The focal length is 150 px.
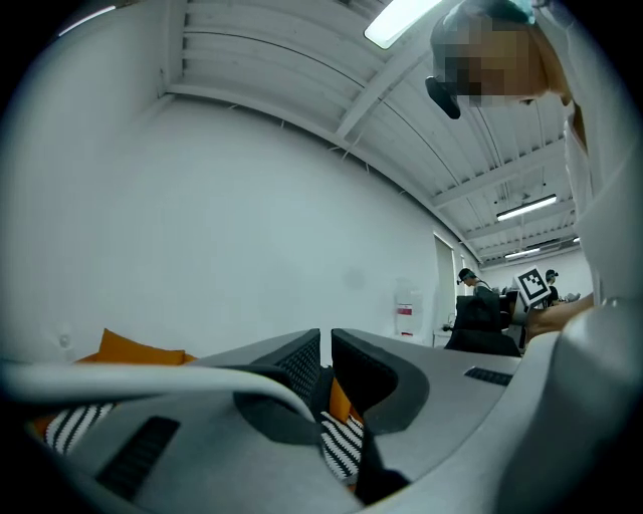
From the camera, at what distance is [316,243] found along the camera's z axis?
111.0cm

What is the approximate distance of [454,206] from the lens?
2.016m

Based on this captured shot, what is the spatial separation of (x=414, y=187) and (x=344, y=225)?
4.307 feet

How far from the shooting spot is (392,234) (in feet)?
5.111

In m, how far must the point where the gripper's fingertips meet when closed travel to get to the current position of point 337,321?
1.045

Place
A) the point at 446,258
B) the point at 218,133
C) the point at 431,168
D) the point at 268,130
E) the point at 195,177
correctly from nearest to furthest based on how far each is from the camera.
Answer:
the point at 195,177
the point at 218,133
the point at 268,130
the point at 431,168
the point at 446,258

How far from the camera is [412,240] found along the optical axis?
1.744m

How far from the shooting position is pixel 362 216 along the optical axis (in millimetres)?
1388

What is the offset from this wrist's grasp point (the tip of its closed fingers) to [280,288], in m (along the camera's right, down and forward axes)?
(-0.267, 0.151, 0.819)

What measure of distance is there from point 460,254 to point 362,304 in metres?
3.577

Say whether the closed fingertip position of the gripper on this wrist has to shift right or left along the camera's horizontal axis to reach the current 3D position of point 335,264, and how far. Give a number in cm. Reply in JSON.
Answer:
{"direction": "right", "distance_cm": 9.2}

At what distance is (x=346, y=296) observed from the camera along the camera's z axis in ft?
3.723

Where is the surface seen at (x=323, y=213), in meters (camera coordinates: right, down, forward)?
(0.009, -0.346, 1.187)

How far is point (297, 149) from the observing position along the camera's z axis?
1.208 m

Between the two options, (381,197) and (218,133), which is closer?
(218,133)

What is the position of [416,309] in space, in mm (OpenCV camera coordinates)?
(827, 468, 1162)

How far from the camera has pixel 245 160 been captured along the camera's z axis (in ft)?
3.160

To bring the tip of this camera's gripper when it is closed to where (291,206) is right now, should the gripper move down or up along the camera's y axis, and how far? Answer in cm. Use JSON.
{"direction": "up", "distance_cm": 42.3}

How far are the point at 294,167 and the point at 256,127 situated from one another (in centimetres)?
54.7

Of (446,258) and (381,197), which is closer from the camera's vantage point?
(381,197)

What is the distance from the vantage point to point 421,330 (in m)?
1.527

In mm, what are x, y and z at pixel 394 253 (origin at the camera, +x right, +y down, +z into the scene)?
(764, -31, 1508)

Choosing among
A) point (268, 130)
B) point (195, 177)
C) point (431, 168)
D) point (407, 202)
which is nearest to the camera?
point (195, 177)

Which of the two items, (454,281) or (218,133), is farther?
(454,281)

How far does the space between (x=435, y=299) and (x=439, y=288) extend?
254 millimetres

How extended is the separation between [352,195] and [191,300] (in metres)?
1.502

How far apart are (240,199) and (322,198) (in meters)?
0.632
